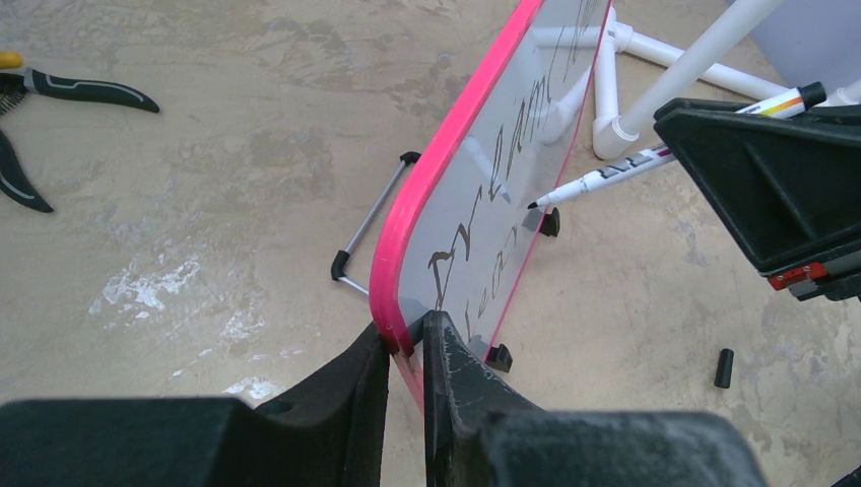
TCP lateral offset to the marker at pixel [790, 103]: 0.15m right.
the marker at pixel [790, 103] approach depth from fingertips: 0.08m.
gap fingertips the whiteboard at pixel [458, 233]: 0.03m.
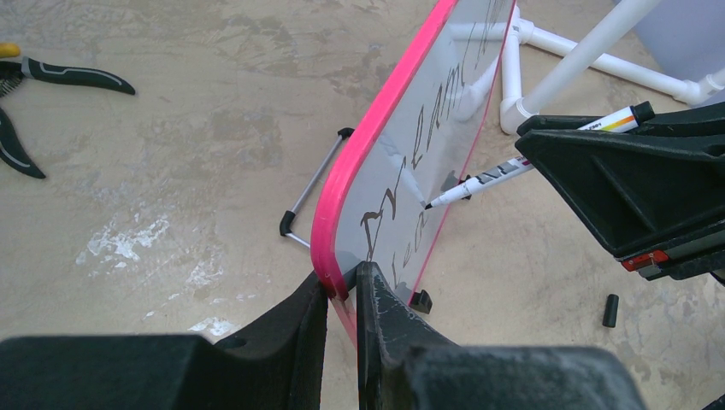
TCP lateral offset to the marker at pixel [625, 120]: 0.14m right.
the whiteboard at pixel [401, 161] approach depth from fingertips: 0.03m.
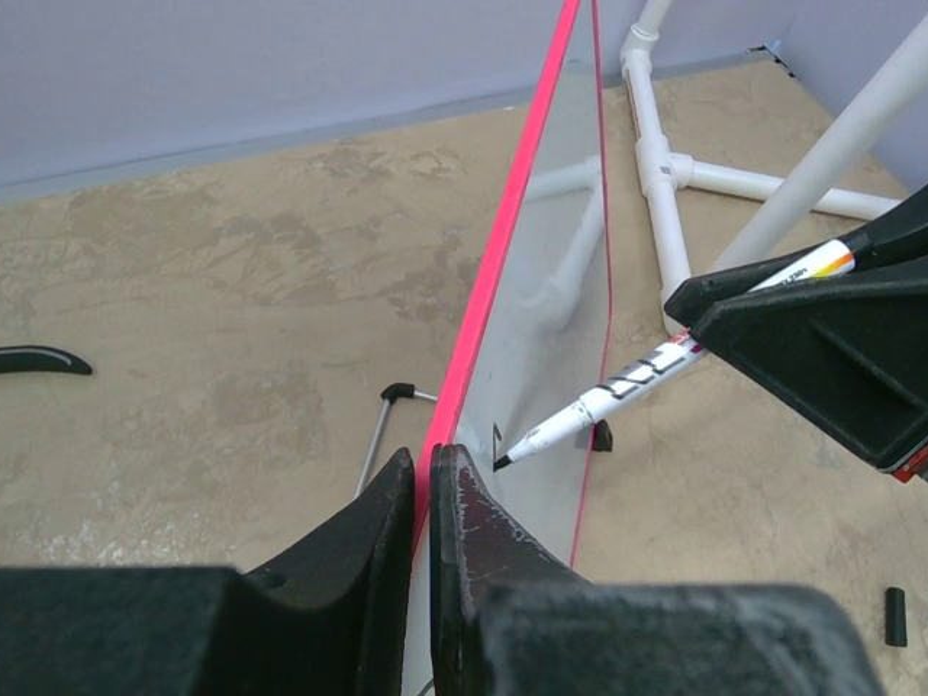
TCP lateral offset to the marker: 0.12m right.
the marker approach depth from fingertips: 0.06m.
